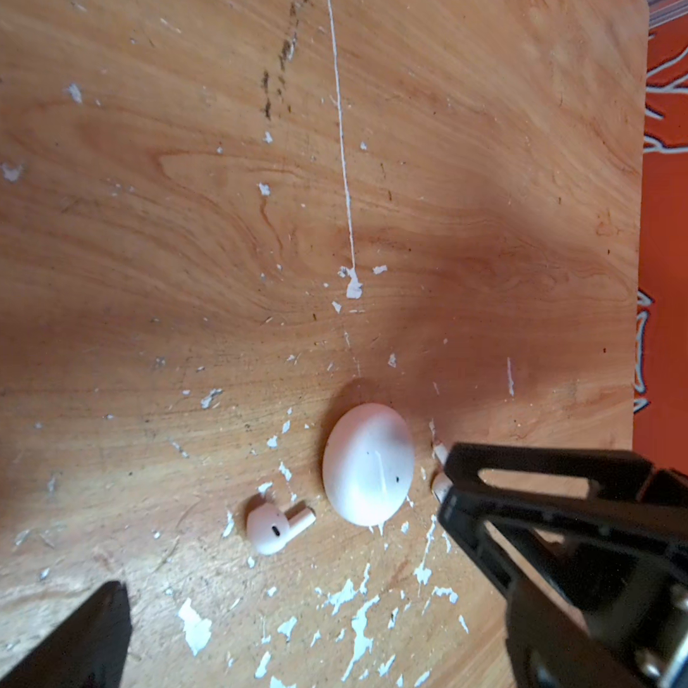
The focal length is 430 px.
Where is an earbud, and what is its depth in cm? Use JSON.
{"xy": [268, 526], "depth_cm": 15.6}
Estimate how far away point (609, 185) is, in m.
0.454
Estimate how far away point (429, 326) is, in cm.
23.8
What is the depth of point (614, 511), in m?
0.131
